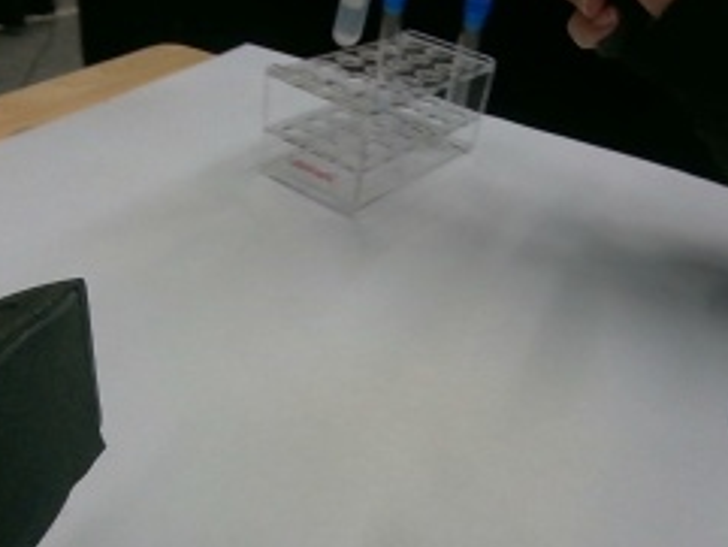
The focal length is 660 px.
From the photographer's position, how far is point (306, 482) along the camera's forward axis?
9.86 inches

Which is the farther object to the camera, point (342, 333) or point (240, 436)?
point (342, 333)

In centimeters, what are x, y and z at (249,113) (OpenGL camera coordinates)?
(-9.2, 12.7, -52.1)

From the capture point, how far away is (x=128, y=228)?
1.214ft

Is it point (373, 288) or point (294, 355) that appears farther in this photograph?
point (373, 288)

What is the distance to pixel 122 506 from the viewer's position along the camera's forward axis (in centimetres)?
23.1

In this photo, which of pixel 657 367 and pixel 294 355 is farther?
pixel 657 367

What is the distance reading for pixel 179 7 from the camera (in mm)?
1375

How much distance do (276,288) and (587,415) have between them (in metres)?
0.17

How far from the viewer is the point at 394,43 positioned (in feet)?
1.59

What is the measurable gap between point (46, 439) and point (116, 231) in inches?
12.19

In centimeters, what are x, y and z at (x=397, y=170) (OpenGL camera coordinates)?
(2.3, 7.3, -47.0)

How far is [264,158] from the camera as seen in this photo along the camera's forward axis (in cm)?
46.1

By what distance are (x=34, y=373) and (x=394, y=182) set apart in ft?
1.29

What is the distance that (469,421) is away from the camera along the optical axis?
28.8 cm

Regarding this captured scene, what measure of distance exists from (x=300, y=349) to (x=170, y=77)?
0.35 metres

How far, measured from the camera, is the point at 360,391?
0.962ft

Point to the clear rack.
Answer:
(379, 113)
